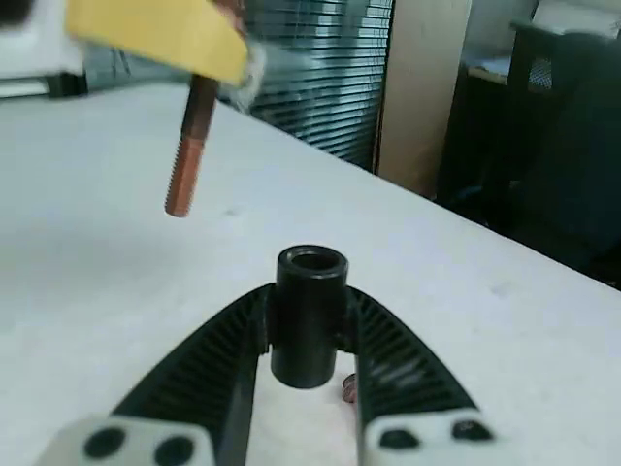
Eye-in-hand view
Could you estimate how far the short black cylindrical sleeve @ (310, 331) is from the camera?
12.3 cm

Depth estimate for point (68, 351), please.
25.3 cm

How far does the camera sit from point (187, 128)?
16.0 cm

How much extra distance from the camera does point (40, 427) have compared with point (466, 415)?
13.3 cm

